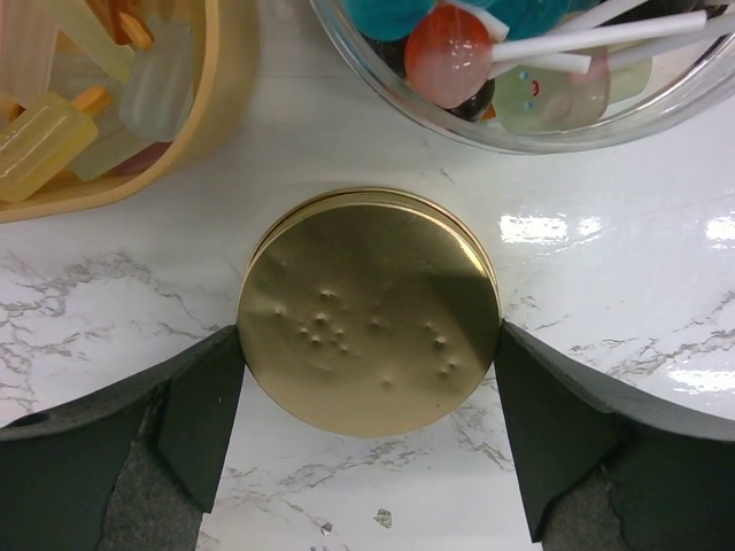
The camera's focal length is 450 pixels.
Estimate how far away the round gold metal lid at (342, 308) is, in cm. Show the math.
Real size: about 7.6 cm
Edges: (242, 294), (498, 331)
Size in pixels = sqrt((498 - 242)^2 + (331 - 294)^2) = 259 px
Depth = focal length * real size / size in pixels = 450 * 7.6 / 259 = 13.2 cm
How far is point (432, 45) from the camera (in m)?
0.068
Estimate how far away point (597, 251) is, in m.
0.142
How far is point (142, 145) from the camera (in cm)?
10.9
